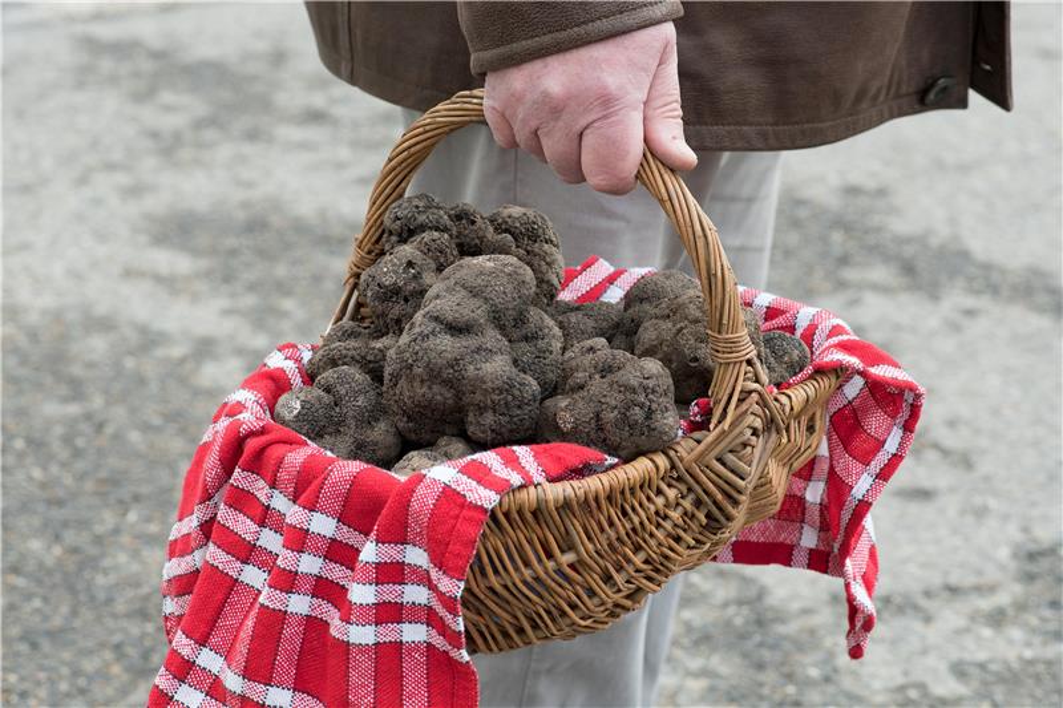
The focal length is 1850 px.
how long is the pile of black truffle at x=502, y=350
28.1 centimeters
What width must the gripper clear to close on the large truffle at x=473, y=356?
8.7 centimeters
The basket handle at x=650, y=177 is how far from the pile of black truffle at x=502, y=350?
13.0 centimeters
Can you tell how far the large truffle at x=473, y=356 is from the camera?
104.3 centimeters
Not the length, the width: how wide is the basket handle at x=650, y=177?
21.4 centimeters
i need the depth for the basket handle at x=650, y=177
103.4 centimeters
